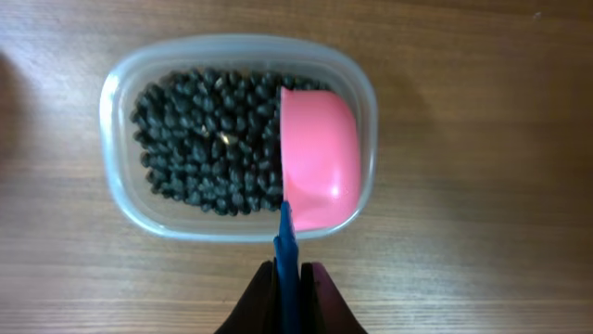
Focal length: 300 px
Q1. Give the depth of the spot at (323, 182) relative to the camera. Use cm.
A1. About 14.1 cm from the camera.

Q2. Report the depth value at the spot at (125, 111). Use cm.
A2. Depth: 17.7 cm.

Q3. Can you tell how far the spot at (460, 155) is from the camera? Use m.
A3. The camera is 0.258 m from the spot at (460, 155).

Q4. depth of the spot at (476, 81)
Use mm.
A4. It's 245 mm away.

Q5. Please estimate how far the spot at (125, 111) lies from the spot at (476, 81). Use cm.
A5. 26.2 cm

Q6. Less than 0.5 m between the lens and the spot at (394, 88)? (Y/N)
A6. Y.

